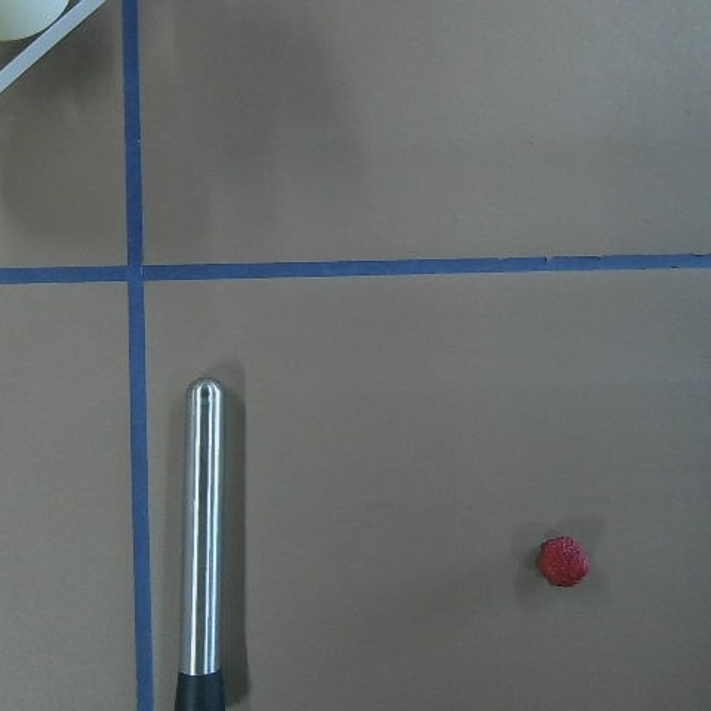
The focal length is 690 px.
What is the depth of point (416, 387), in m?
0.444
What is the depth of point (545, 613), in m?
0.445
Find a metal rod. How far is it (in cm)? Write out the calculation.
Location: (205, 393)
Endpoints: (200, 674), (205, 380)
Span in the image = √((205 - 200)² + (674 - 380)²) = 294 px
Real span ≈ 17.2 cm
Depth = focal length · real span / span in the image = 690 · 17.2 / 294 = 40.4 cm
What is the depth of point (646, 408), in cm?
45.7
